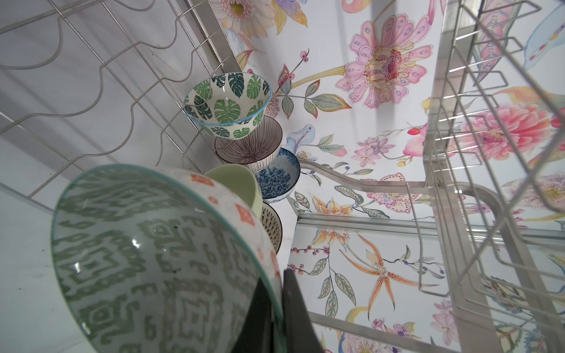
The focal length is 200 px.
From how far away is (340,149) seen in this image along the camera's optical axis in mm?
514

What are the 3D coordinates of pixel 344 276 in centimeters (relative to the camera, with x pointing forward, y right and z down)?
(62.0, 21.8, 32.1)

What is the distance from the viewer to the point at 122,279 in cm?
11.7

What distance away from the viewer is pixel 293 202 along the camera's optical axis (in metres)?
0.74

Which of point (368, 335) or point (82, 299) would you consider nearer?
point (82, 299)

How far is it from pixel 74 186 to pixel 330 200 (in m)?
0.66

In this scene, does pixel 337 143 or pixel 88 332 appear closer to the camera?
pixel 88 332

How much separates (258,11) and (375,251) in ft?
2.22

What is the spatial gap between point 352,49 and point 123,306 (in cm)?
41.6

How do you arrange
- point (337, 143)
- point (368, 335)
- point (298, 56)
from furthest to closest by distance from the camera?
point (337, 143), point (298, 56), point (368, 335)

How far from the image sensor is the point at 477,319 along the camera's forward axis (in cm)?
18.3

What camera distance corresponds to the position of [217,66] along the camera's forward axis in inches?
13.00

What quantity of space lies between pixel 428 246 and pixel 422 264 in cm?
5.6

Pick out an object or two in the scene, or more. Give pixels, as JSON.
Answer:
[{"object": "plain bowl", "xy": [240, 186]}]

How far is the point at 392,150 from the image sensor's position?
0.47 m

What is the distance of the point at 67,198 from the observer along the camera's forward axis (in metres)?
0.09

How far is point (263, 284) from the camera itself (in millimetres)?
81

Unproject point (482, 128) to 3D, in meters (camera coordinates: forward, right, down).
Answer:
(0.373, 0.394, -0.068)
